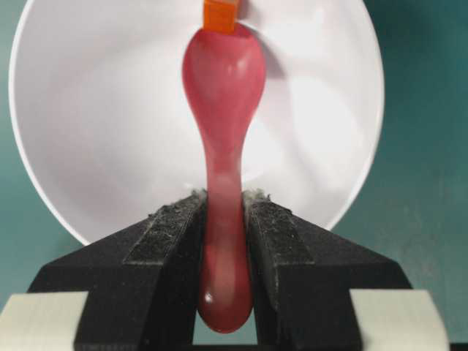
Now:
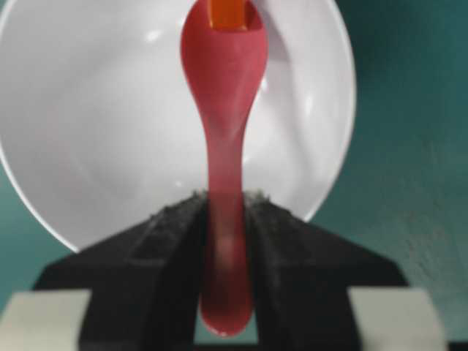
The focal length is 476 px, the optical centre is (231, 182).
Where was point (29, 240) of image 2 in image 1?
[20, 202]
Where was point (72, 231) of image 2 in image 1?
[73, 213]
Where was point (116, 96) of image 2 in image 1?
[135, 77]
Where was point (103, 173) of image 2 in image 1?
[110, 154]
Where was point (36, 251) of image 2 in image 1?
[26, 214]
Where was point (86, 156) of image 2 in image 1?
[95, 135]
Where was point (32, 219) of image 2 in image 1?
[27, 182]
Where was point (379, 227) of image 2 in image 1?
[373, 250]
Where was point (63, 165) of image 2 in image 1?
[72, 141]
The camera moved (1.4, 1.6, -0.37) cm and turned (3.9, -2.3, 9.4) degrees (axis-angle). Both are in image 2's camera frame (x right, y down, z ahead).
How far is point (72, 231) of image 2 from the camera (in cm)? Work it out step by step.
Match in image 1: (73, 213)
Lens distortion: small
Without the rotation = (73, 213) rotated by (-3.9, 2.3, -9.4) degrees = (102, 269)
Shift in y = 269 − 231 = 38 px
Pixels from centre = 269 − 182 = 87 px
Depth = (focal length × move down − pixels from centre × move ahead) ÷ shift = (476 × 1.6 − 87 × (-0.37)) ÷ 38 = (761.6 − (-32.19)) ÷ 38 = 793.79 ÷ 38 = 20.9 cm
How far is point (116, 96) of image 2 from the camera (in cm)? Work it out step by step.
Match in image 1: (135, 77)
Lens distortion: small
Without the rotation = (135, 77) rotated by (-3.9, 2.3, -9.4) degrees = (143, 126)
Shift in y = 126 − 96 = 30 px
Pixels from centre = 126 − 182 = -56 px
Depth = (focal length × move down − pixels from centre × move ahead) ÷ shift = (476 × 1.6 − (-56) × (-0.37)) ÷ 30 = (761.6 − 20.72) ÷ 30 = 740.88 ÷ 30 = 24.7 cm
